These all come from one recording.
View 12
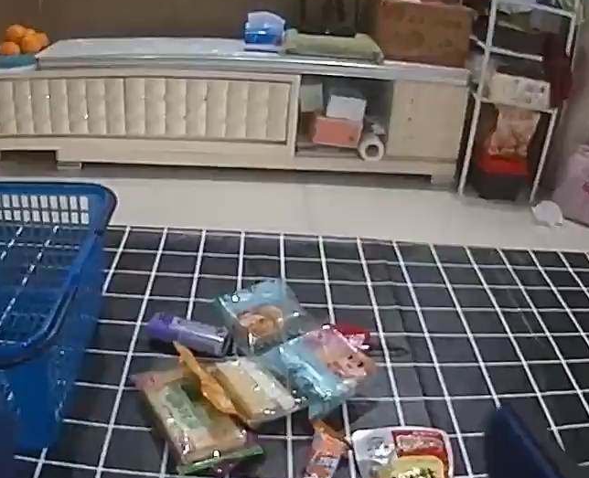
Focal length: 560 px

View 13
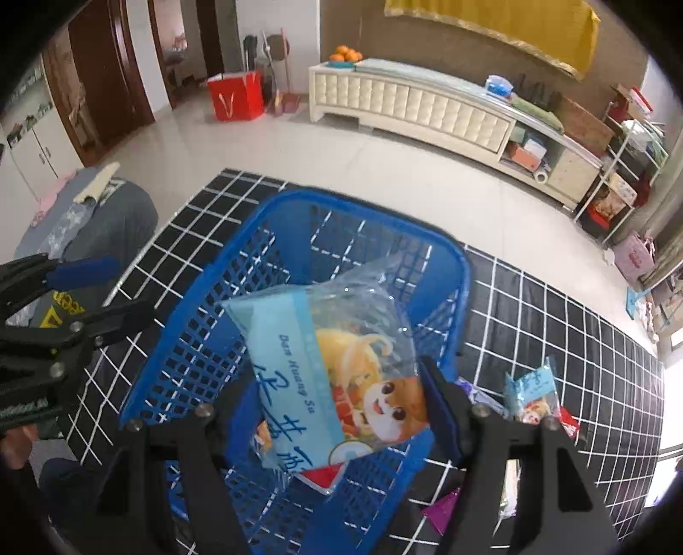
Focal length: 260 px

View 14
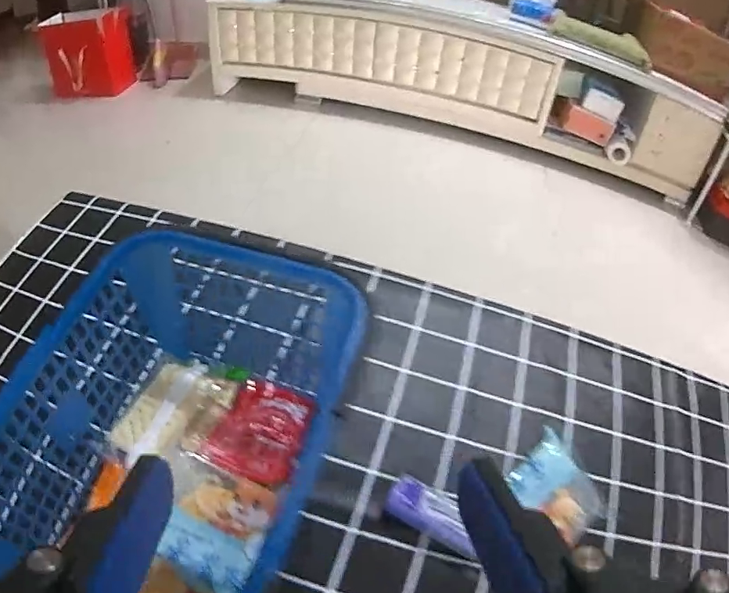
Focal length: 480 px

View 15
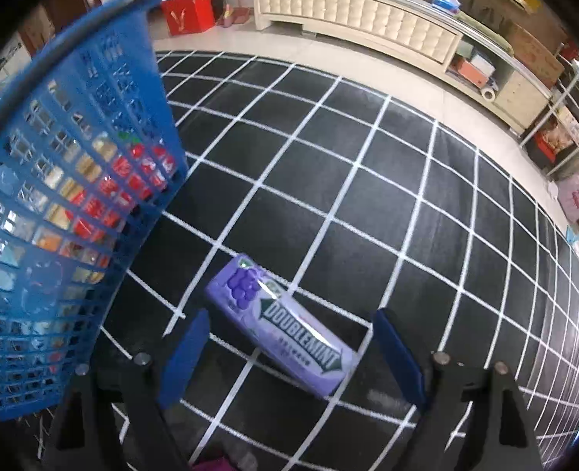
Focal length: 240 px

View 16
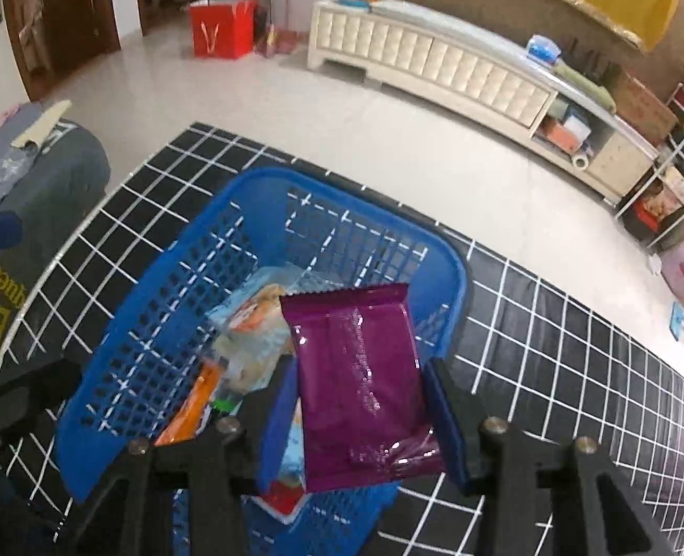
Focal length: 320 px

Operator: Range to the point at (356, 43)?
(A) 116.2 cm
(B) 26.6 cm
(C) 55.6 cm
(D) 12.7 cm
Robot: A
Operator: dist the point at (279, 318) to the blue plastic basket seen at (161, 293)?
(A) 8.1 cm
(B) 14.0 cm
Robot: A
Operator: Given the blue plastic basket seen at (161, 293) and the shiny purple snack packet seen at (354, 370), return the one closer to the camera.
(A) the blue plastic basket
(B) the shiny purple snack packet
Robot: B
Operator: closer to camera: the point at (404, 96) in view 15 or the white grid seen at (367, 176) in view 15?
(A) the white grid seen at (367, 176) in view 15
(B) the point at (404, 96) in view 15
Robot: A
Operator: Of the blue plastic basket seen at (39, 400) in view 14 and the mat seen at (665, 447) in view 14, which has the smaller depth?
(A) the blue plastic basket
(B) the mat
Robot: A
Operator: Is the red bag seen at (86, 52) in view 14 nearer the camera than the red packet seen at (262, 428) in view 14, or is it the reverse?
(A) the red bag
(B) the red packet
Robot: B
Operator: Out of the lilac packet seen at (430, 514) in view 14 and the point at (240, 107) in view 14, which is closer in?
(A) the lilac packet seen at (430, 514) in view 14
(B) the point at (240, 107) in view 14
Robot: A
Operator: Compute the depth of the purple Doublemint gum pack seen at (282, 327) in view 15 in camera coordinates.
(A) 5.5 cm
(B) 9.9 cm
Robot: B
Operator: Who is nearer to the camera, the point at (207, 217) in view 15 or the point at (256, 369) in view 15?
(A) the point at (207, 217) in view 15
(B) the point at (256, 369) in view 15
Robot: B
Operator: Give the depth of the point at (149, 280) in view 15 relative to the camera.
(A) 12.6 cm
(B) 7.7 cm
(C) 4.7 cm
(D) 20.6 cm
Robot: A
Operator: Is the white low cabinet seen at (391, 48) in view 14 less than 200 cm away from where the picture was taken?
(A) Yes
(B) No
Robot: A
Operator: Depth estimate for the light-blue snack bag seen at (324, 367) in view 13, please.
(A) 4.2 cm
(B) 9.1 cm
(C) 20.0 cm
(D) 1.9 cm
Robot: B
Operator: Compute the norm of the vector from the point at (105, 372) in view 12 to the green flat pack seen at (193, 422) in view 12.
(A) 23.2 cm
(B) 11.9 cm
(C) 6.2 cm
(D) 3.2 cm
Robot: B
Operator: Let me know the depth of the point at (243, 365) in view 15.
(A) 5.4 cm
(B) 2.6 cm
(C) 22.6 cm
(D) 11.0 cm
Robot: D
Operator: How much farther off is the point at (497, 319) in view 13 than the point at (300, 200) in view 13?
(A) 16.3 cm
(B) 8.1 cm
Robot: B
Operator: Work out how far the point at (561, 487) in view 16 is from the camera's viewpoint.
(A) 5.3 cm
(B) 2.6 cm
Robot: A
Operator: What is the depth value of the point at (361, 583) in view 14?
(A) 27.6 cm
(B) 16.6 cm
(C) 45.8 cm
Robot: A
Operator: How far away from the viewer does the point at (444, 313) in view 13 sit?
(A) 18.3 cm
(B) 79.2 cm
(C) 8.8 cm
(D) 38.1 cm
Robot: A
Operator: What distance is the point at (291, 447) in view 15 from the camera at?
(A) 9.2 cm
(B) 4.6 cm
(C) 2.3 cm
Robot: A
